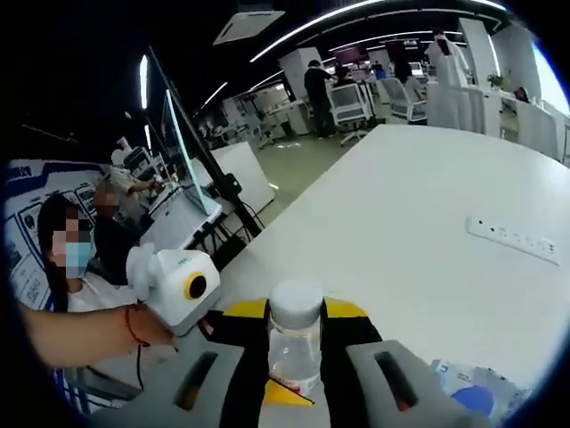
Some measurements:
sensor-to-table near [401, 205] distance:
0.368m
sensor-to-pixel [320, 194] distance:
0.519m
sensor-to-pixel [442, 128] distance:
0.563m
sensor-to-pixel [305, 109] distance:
3.387m
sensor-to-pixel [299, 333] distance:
0.101m
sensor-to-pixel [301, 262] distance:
0.364m
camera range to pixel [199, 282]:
0.140m
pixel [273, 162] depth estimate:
3.141m
